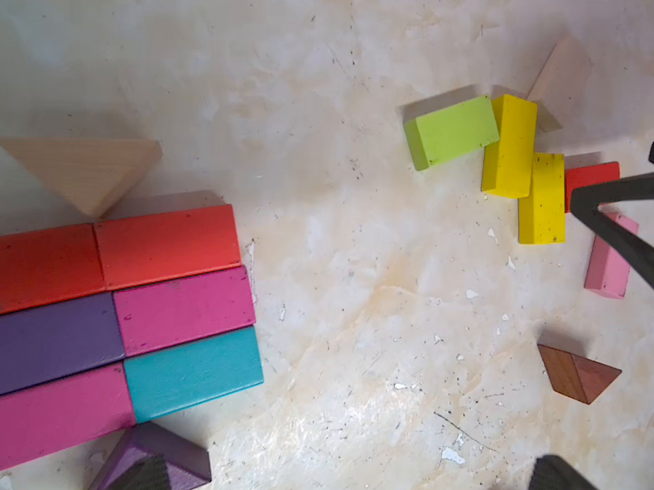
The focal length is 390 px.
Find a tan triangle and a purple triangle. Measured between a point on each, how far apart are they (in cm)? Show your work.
Tan triangle: at (86, 169), depth ≈ 15.3 cm
Purple triangle: at (180, 457), depth ≈ 17.8 cm
Difference in the image plane ≈ 12.2 cm
Depth difference = 17.8 - 15.3 = 2.5 cm
Straight-line distance = sqrt(difference in the image plane^2 + depth difference^2) = sqrt(12.2^2 + 2.5^2) = 12.5 cm
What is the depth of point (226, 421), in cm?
20.7
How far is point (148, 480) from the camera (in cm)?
9.4
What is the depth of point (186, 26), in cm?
19.2
